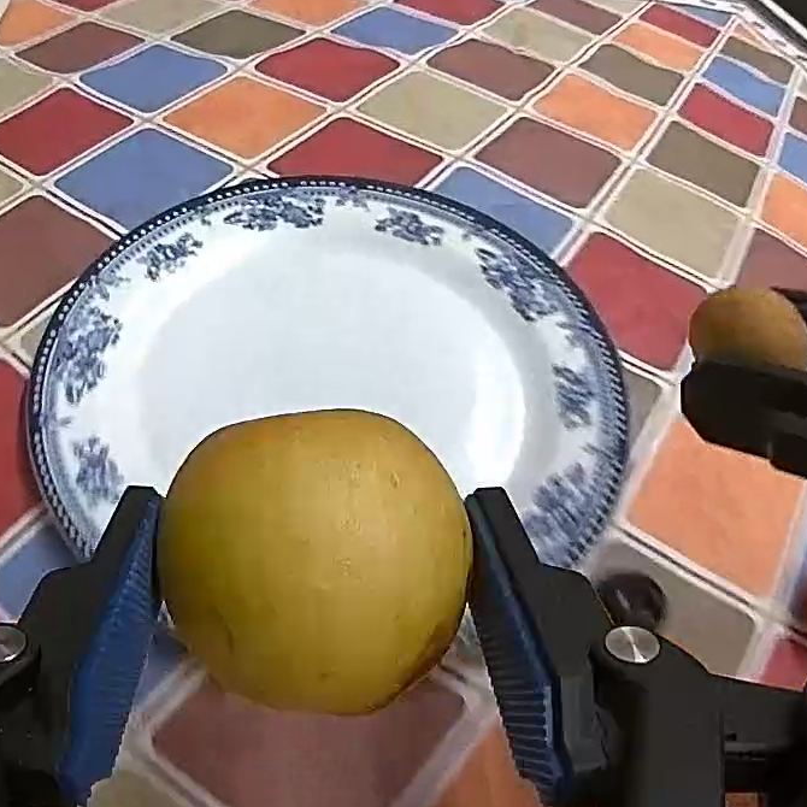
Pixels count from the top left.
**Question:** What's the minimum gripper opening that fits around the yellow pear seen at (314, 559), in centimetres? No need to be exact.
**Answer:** About 4 cm across.

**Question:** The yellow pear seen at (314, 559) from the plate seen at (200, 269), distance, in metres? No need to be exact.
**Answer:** It's about 0.23 m.

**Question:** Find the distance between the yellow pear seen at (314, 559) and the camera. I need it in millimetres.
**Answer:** Maybe 87 mm.

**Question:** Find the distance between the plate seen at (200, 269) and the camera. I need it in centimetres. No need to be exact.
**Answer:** Estimated at 30 cm.

